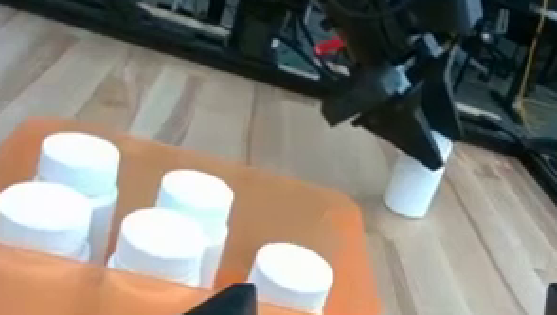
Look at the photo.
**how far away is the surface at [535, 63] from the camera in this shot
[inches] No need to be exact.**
about 156 in

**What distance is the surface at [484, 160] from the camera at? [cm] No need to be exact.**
about 72 cm

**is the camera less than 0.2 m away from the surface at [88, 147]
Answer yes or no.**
no

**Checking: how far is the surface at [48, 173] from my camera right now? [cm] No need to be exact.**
about 29 cm

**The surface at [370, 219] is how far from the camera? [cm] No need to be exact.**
about 50 cm

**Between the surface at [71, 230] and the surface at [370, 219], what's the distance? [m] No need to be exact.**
about 0.29 m

